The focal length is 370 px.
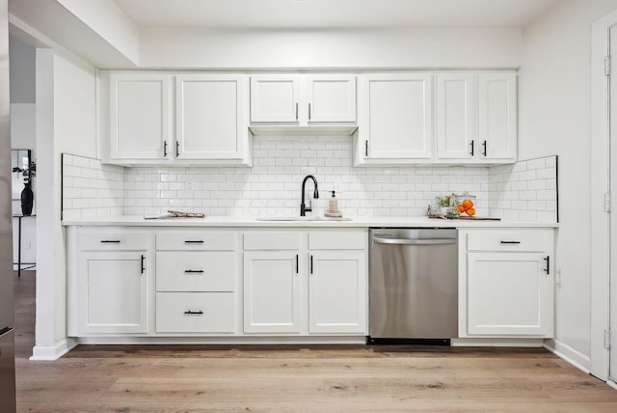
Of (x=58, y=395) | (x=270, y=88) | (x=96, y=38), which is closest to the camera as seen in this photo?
(x=58, y=395)

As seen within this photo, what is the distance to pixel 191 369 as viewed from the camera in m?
2.36

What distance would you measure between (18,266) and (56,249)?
11.0 ft

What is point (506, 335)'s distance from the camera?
2646mm

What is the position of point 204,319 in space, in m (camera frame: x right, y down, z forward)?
(-0.74, 0.81, 2.68)

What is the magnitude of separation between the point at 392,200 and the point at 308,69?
1.36 m

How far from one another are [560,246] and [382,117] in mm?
1569

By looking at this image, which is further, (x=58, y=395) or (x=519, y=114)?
(x=519, y=114)

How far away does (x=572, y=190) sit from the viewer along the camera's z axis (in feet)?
8.04

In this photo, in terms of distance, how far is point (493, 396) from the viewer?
2.05 meters

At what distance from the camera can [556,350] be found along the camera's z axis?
8.52ft

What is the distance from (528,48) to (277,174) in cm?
225

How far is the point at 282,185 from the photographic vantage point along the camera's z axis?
340 centimetres

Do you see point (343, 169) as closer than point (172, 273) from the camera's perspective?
No

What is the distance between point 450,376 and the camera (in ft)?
7.42

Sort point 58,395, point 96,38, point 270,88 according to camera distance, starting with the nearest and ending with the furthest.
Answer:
point 58,395
point 96,38
point 270,88

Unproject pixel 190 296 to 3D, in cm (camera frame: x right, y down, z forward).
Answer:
(-85, 65, 268)

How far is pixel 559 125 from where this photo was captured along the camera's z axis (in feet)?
8.36

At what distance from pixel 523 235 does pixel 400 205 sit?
1052mm

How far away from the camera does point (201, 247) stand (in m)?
2.68

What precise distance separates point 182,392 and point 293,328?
858 mm

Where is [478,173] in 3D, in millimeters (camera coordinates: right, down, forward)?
(1546, -302, 3398)

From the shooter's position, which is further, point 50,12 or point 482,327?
point 482,327
